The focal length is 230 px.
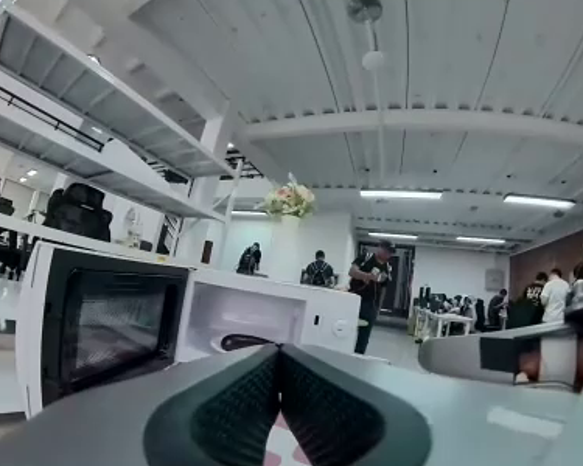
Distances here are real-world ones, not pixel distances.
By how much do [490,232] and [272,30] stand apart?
5.70m

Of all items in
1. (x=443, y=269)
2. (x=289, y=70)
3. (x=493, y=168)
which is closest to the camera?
(x=289, y=70)

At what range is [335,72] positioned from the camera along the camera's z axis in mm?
1949

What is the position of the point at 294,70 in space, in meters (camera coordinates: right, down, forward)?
(0.039, -1.573, 2.006)

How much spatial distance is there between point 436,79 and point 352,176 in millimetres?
2315

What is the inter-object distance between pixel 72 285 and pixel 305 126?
9.108 ft

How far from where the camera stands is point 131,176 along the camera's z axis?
3.921 feet

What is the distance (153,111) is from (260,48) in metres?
1.23

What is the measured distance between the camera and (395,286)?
5537 mm

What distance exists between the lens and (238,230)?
5422 millimetres

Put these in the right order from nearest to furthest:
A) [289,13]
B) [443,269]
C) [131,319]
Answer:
[131,319]
[289,13]
[443,269]

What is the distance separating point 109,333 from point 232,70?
101.58 inches

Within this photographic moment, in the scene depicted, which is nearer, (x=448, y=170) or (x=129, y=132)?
(x=129, y=132)

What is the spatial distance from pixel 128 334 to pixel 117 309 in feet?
0.21

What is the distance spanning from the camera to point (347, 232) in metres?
5.12

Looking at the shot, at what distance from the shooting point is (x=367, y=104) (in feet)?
7.54

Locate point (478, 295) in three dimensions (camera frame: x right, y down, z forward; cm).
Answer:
(431.6, 145.5, 455.4)

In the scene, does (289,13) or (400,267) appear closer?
(289,13)

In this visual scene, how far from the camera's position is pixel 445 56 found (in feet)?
4.85

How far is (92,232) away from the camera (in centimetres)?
144.7

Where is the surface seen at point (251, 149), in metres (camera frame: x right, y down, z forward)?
(-0.575, -1.196, 3.228)

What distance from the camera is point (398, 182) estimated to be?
3.87 metres

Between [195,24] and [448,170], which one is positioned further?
[448,170]
